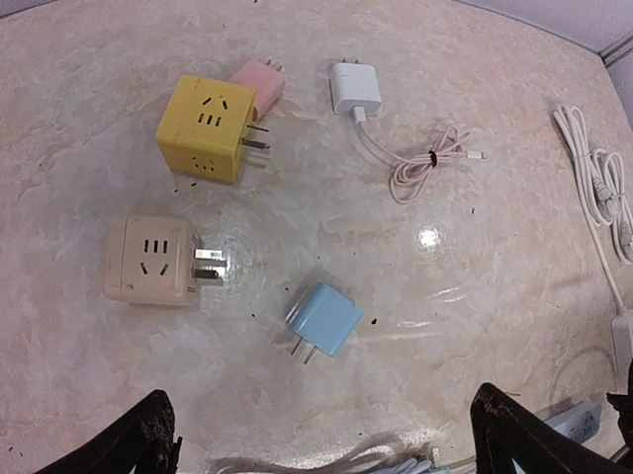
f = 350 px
If you crop this photo a little at a time from the top edge, which of the yellow cube adapter at 203,130 or the beige cube adapter at 154,254 gets cut off first? Answer: the yellow cube adapter
If this photo were placed immediately to the left of another photo, would the beige cube adapter at 154,254 be closer to the join than to this photo's outer edge? Answer: no
